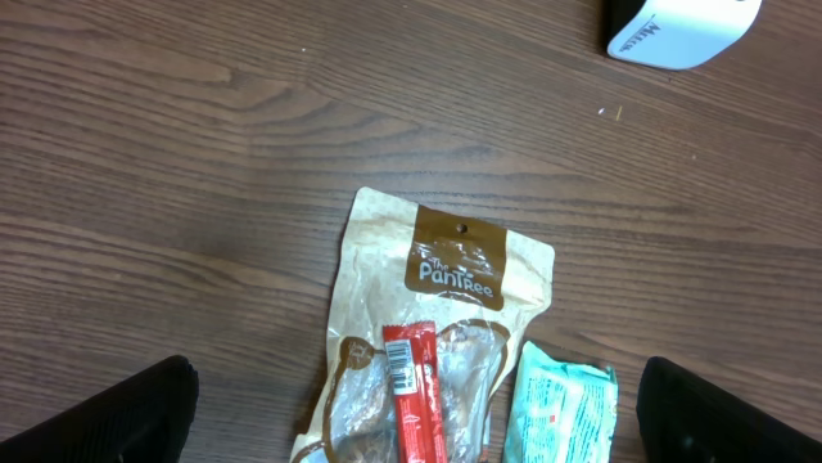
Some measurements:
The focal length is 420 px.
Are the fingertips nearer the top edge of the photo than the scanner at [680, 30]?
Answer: No.
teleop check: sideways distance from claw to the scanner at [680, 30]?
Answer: Right: 19.2 cm.
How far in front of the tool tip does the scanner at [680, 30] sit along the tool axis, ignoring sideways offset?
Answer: About 26.1 cm.
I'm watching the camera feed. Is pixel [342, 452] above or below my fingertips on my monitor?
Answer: Below.
